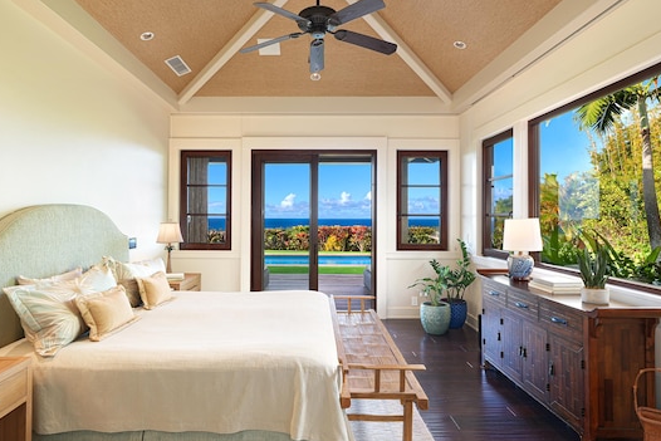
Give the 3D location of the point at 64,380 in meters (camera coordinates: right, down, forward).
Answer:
(-1.37, 0.82, 1.96)

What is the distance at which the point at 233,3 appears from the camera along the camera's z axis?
4.16 meters

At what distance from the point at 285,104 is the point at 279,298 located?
10.0ft

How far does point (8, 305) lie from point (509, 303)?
3.58 metres

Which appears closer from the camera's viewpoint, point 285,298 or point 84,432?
point 84,432

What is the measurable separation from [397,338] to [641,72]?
324 cm

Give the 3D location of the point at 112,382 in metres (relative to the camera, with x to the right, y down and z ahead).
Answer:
(-1.12, 0.83, 1.97)

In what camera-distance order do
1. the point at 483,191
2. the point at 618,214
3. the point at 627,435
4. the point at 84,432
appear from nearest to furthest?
the point at 84,432 → the point at 627,435 → the point at 618,214 → the point at 483,191

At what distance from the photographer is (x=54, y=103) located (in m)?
3.03

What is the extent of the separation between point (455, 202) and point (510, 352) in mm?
2850

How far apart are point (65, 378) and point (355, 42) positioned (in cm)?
298

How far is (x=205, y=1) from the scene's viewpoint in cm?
394

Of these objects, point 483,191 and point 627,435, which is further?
point 483,191

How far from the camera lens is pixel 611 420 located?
238 cm

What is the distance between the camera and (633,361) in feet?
7.89

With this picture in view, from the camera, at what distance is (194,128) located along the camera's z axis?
5567 mm

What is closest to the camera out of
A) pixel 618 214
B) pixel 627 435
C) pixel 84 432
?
pixel 84 432

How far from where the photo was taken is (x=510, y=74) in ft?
13.8

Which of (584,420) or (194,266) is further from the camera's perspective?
(194,266)

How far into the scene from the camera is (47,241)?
2723 millimetres

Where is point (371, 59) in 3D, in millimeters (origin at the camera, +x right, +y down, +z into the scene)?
(492, -1992, 5181)

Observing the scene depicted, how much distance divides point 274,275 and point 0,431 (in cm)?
488

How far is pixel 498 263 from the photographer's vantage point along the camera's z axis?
4.81 m
